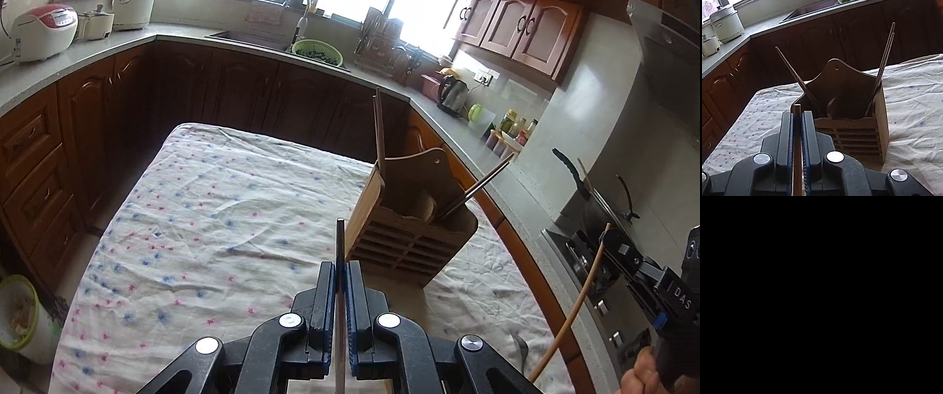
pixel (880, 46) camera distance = 1.4 m
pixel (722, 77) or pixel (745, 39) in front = pixel (722, 77)
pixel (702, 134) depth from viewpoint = 1.1 m
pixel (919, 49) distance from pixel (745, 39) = 1.3 m
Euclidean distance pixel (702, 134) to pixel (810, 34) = 1.0 m
